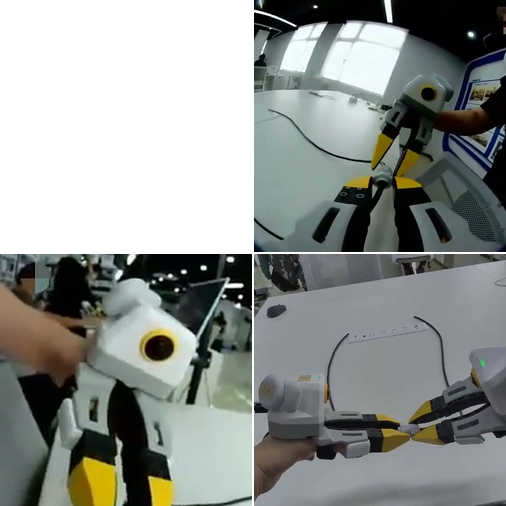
Q: How far apart are pixel (226, 391) and pixel (111, 376) in real space, point to point? A rough figure will do.
A: 387 cm.
Q: what depth is pixel (111, 376) at
A rough figure will do.
A: 20 cm.
Q: farther from camera: pixel (77, 398) than pixel (226, 391)?
A: No.
Q: how far away is pixel (76, 358) from the camera in this shot
A rough figure will do.
A: 26 cm.
Q: how far away is pixel (42, 364) from the camera in this shot
A rough figure will do.
A: 28 cm.
Q: Pixel (76, 358) is how far from pixel (77, 398)? A rough figure will do.
A: 11 cm.
Q: Give me the depth of pixel (219, 286). A rough figure will do.
A: 64 cm.
